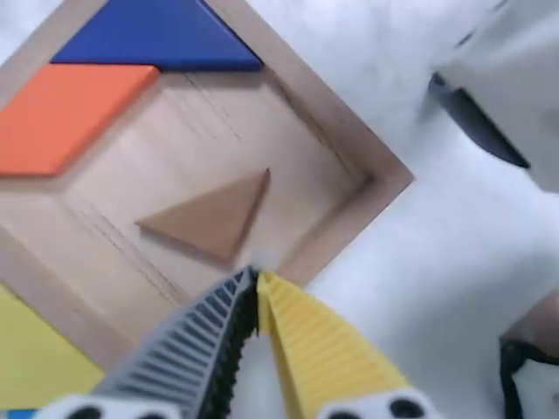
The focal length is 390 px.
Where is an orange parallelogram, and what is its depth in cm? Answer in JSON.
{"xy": [65, 114], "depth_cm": 13.0}
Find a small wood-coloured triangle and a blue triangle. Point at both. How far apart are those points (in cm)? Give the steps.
Small wood-coloured triangle: at (210, 219), depth ≈ 14.1 cm
Blue triangle: at (158, 36), depth ≈ 13.0 cm
Difference in the image plane ≈ 6.2 cm
Depth difference = 14.1 − 13.0 = 1.1 cm
Straight-line distance = √(difference in the image plane² + depth difference²) = √(6.2² + 1.1²) = 6.3 cm
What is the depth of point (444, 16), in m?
0.142
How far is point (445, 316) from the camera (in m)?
0.147
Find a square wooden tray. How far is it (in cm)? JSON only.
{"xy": [349, 148], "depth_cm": 13.5}
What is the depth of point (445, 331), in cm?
14.8
